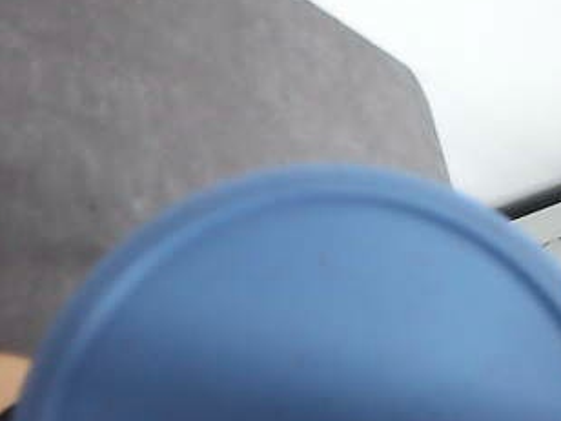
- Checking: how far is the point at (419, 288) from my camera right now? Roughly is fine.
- 8 centimetres
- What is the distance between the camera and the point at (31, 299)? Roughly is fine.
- 44 centimetres
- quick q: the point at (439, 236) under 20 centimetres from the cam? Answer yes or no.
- yes
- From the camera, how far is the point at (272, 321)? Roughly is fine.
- 8 centimetres
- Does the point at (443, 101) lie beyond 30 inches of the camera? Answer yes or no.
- yes
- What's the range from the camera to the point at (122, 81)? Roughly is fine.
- 56 centimetres
